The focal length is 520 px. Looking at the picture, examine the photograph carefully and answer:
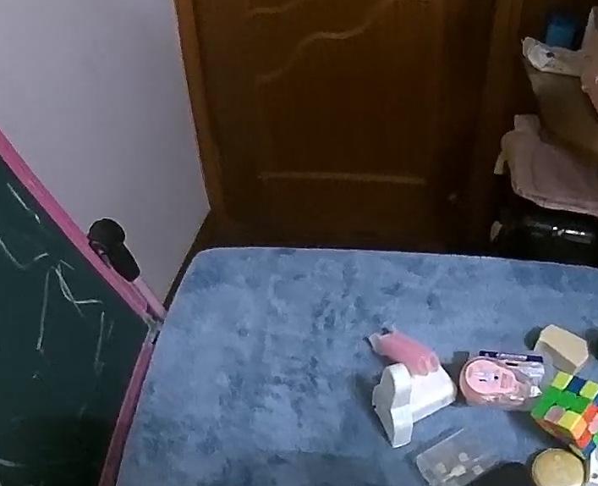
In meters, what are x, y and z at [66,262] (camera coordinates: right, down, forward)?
(-0.321, 0.009, 0.669)

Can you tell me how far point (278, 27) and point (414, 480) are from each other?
1.24 meters

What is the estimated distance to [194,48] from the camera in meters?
1.42

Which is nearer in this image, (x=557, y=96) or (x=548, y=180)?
(x=557, y=96)

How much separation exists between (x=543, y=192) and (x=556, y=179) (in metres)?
0.06

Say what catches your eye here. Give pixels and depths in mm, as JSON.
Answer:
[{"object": "brown wooden door", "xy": [339, 22], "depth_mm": 1313}]

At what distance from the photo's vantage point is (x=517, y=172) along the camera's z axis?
112.9 cm

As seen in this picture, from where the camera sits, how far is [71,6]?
2.977ft

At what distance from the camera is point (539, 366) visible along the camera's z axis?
1.561 ft

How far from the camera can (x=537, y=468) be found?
1.346 ft

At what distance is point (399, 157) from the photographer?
154.4cm

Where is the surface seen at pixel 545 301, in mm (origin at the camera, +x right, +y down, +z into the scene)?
(297, 64, 582)

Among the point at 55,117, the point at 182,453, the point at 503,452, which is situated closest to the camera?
the point at 503,452

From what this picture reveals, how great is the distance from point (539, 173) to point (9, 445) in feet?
3.76

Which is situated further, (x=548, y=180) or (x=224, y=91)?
(x=224, y=91)

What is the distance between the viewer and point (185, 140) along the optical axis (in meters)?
1.54

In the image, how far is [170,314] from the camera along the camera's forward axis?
24.97 inches

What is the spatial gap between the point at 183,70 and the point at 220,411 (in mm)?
1193
